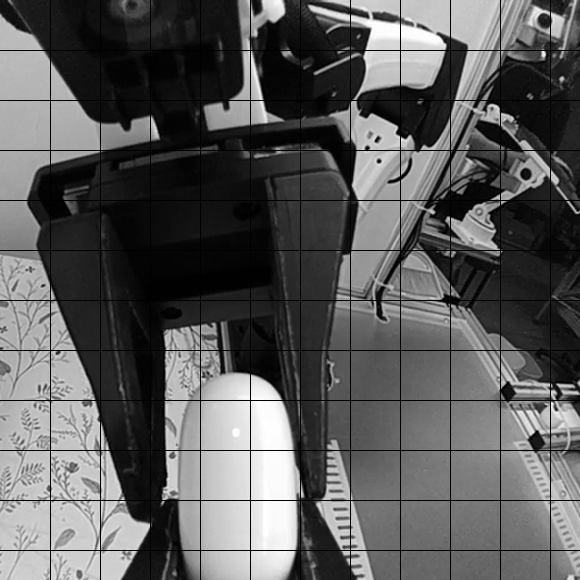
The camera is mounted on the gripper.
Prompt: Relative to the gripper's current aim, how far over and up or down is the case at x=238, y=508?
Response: right: 0.0 centimetres; up: 2.5 centimetres

